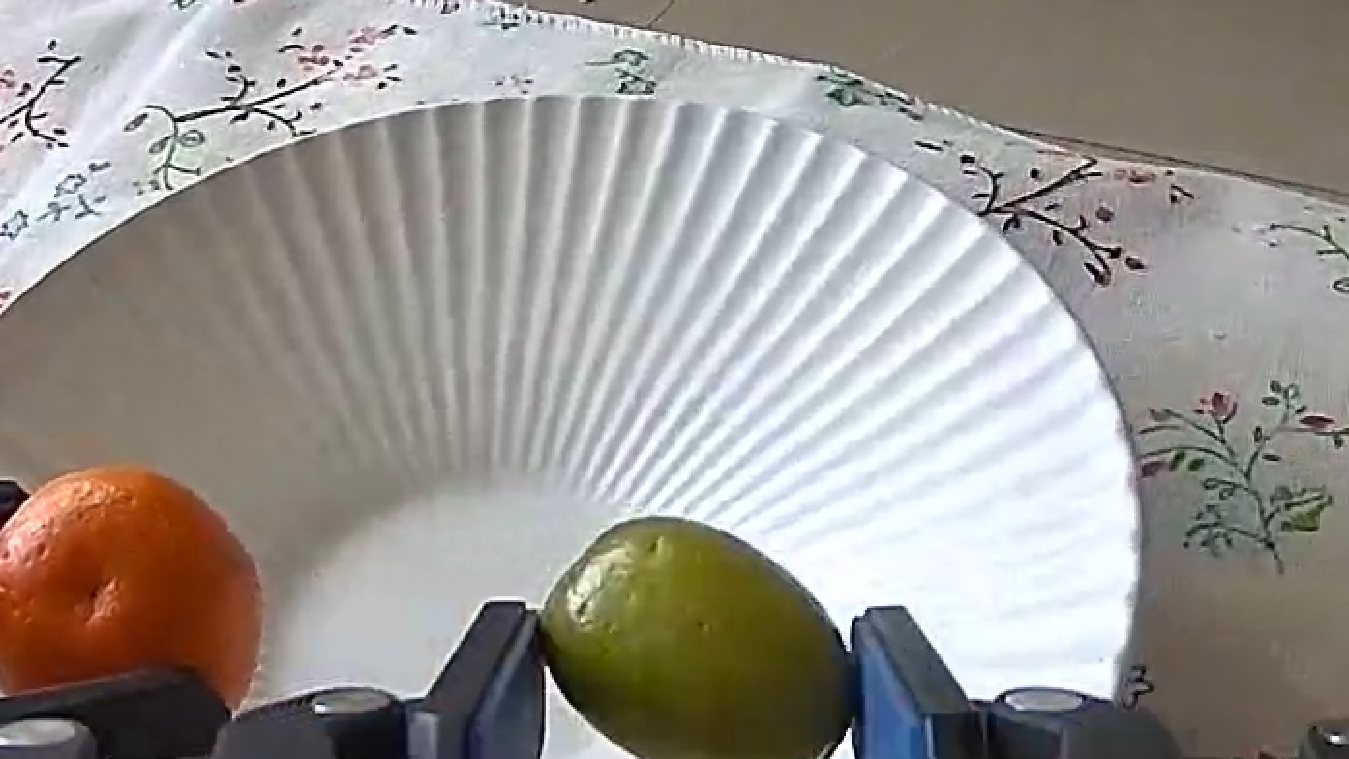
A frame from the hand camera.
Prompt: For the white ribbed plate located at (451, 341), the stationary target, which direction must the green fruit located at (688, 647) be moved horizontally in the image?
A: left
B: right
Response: A

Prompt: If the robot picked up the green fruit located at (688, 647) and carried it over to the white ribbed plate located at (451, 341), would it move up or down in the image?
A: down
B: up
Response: B

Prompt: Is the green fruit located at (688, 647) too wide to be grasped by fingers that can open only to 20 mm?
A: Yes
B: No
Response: A

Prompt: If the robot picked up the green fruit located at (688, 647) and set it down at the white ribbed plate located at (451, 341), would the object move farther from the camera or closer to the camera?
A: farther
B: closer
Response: A

